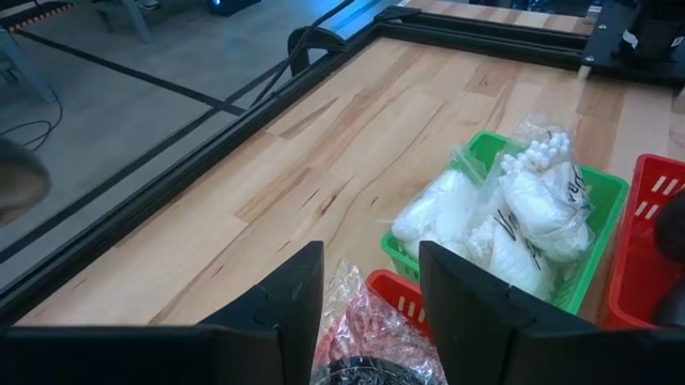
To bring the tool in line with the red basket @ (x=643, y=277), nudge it right.
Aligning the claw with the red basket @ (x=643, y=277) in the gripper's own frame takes 21.0 centimetres right and 8.7 centimetres down.
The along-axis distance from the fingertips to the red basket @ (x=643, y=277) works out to 12.1 centimetres.
